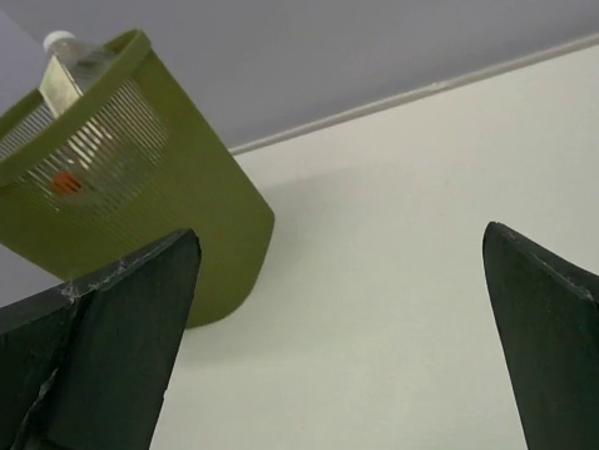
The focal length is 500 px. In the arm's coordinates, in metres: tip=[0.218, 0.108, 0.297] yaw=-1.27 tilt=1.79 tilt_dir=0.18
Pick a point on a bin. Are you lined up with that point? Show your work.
Bin: pixel (77, 189)
Spot straight below the gripper: below the image
Error right in the image ~ -0.311 m
Error up in the image ~ 0.256 m
Image right, in the arm's axes = (cos(yaw), sin(yaw)) = (cos(-1.27), sin(-1.27)) = (0.296, -0.955)
Image up, in the arm's axes = (-sin(yaw), cos(yaw)) = (0.955, 0.296)
Move = error right * image right + error up * image up = -0.311 * (0.296, -0.955) + 0.256 * (0.955, 0.296) = (0.152, 0.373) m
Target = tip + move = (0.218, 0.108) + (0.152, 0.373) = (0.370, 0.481) m
Distance to move = sqrt(0.152**2 + 0.373**2) = 0.403 m
Lined up (within 0.02 m)? 0.403 >= 0.02, so no
